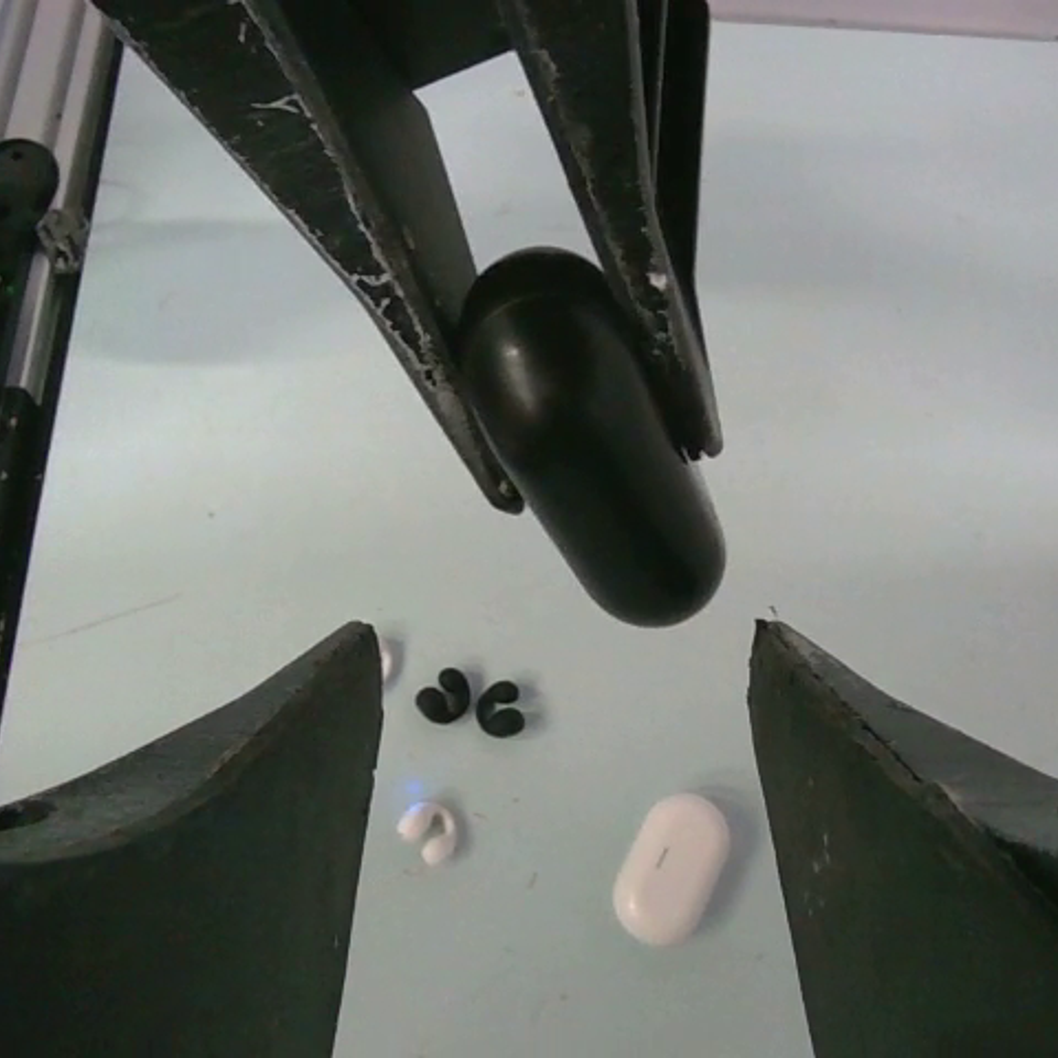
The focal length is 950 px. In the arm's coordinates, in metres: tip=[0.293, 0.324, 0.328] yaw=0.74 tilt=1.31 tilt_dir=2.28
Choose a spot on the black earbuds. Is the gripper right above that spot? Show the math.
Black earbuds: pixel (503, 721)
Spot straight below the gripper: (476, 848)
Gap right in the image ≈ 0.010 m
Gap up in the image ≈ 0.056 m
Image right, in the arm's axes = (cos(yaw), sin(yaw)) = (cos(0.74), sin(0.74)) = (0.738, 0.674)
Image up, in the arm's axes = (-sin(yaw), cos(yaw)) = (-0.674, 0.738)
Move = gap right * image right + gap up * image up = 0.010 * (0.738, 0.674) + 0.056 * (-0.674, 0.738) = (-0.030, 0.048) m
New position = tip + move = (0.293, 0.324) + (-0.030, 0.048) = (0.263, 0.372) m
Distance to move = sqrt((-0.030)^2 + 0.048^2) = 0.057 m
Lined up (within 0.02 m)? 0.057 >= 0.02, so no
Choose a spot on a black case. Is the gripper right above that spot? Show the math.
Black case: pixel (598, 441)
Spot straight below the gripper: (476, 848)
Gap right in the image ≈ 0.001 m
Gap up in the image ≈ 0.017 m
Image right, in the arm's axes = (cos(yaw), sin(yaw)) = (cos(0.74), sin(0.74)) = (0.738, 0.674)
Image up, in the arm's axes = (-sin(yaw), cos(yaw)) = (-0.674, 0.738)
Move = gap right * image right + gap up * image up = 0.001 * (0.738, 0.674) + 0.017 * (-0.674, 0.738) = (-0.011, 0.013) m
New position = tip + move = (0.293, 0.324) + (-0.011, 0.013) = (0.282, 0.337) m
Distance to move = sqrt((-0.011)^2 + 0.013^2) = 0.017 m
Lined up (within 0.02 m)? 0.017 < 0.02, so yes
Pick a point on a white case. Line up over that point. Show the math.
White case: pixel (666, 867)
Spot straight below the gripper: (476, 848)
Gap right in the image ≈ 0.082 m
Gap up in the image ≈ -0.010 m
Image right, in the arm's axes = (cos(yaw), sin(yaw)) = (cos(0.74), sin(0.74)) = (0.738, 0.674)
Image up, in the arm's axes = (-sin(yaw), cos(yaw)) = (-0.674, 0.738)
Move = gap right * image right + gap up * image up = 0.082 * (0.738, 0.674) + (-0.010) * (-0.674, 0.738) = (0.067, 0.048) m
New position = tip + move = (0.293, 0.324) + (0.067, 0.048) = (0.360, 0.372) m
Distance to move = sqrt(0.067^2 + 0.048^2) = 0.082 m
Lined up before moving (within 0.02 m)? 0.082 >= 0.02, so no
